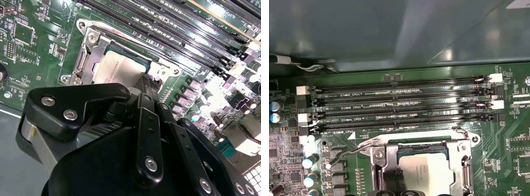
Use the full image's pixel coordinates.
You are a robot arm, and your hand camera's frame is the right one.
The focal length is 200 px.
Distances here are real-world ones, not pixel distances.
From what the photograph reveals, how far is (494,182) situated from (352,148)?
0.411 feet

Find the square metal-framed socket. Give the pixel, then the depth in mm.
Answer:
(463, 167), 165 mm

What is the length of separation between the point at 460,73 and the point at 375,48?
86 mm

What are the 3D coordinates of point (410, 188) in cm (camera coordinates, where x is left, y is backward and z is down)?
(-0.9, -15.8, 7.2)

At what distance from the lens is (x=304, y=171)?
0.158 m

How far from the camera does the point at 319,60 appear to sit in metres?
0.134

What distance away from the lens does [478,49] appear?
5.05 inches

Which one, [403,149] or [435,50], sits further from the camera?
[403,149]

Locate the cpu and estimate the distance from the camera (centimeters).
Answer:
(425, 173), 16.0 centimeters

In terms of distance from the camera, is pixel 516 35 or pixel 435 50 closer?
pixel 516 35

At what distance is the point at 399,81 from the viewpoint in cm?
16.5

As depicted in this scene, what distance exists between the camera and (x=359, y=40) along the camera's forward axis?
0.320 feet

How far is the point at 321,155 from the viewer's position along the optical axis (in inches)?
6.27

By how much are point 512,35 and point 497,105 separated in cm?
6.6

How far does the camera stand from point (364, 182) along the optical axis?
6.40 inches

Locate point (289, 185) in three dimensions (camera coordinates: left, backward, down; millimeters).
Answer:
(91, -157, 72)

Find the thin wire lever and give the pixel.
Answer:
(352,152)

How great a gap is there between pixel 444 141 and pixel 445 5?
0.122m

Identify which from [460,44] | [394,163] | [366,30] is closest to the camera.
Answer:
[366,30]

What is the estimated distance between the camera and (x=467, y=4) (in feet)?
0.218
